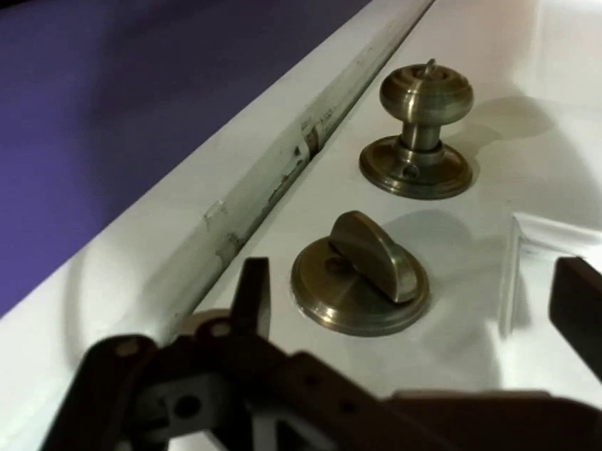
Operator: How far off is the top lock at (337, 297) from the spot at pixel (60, 360)?
Robot: Somewhere around 10.6 centimetres.
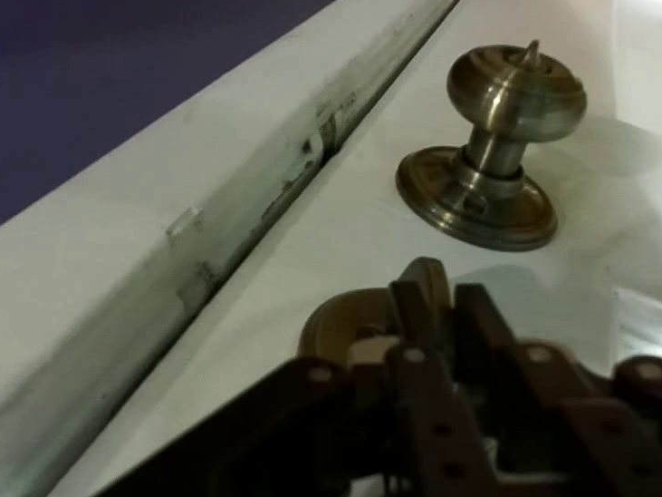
Operator: How far off is the round brass plate at (335, 324) from the thumb turn at (427, 270)?
Robot: Somewhere around 3.1 centimetres.
